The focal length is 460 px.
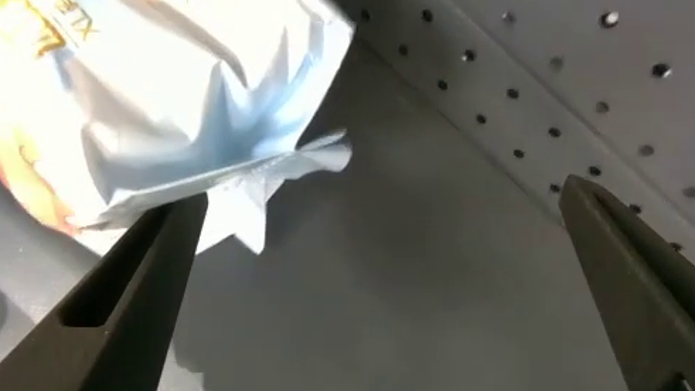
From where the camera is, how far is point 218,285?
17.1cm

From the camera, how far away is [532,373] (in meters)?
0.20

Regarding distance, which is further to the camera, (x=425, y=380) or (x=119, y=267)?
(x=425, y=380)

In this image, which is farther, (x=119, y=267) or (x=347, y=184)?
(x=347, y=184)

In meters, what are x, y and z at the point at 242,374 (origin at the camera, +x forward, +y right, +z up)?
(0.162, -0.038, -0.064)

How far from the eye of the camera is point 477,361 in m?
0.19

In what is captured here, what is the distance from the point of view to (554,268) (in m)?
0.22

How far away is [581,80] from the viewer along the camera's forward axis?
0.18 m

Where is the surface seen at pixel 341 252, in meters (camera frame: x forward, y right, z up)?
(0.191, -0.003, -0.024)

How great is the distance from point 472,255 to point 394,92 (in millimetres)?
86

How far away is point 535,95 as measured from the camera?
19.5 cm

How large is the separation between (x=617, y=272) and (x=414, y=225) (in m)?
0.11

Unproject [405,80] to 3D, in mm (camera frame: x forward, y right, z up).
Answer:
(230, 28, 57)

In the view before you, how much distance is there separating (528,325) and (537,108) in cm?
9.6

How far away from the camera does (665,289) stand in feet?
0.29

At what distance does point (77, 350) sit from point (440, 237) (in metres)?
0.16

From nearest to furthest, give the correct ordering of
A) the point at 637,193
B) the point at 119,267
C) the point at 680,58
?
1. the point at 119,267
2. the point at 680,58
3. the point at 637,193

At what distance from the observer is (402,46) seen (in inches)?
8.67

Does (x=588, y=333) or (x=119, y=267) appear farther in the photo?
(x=588, y=333)

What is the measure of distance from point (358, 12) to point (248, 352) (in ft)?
0.52

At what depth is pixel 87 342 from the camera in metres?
0.07

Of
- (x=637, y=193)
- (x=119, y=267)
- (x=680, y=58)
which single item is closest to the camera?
(x=119, y=267)

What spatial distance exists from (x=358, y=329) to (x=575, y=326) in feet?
0.35
